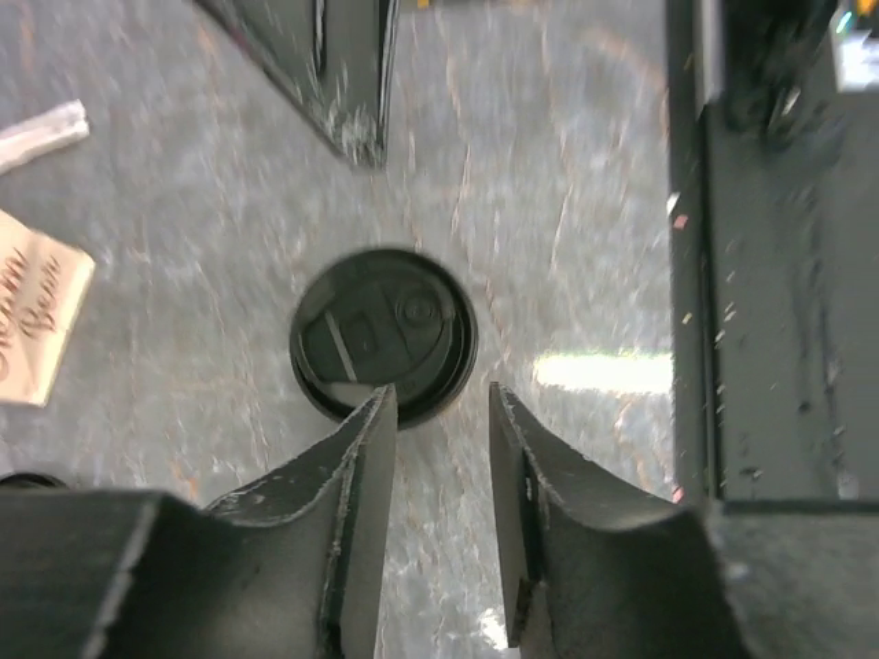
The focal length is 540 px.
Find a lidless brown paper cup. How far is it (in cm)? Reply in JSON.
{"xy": [44, 273], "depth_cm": 36.6}
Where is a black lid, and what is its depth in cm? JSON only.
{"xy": [386, 319], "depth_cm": 24.0}
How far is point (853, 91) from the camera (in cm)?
35.3
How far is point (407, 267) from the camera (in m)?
0.245
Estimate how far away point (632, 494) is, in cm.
7.7
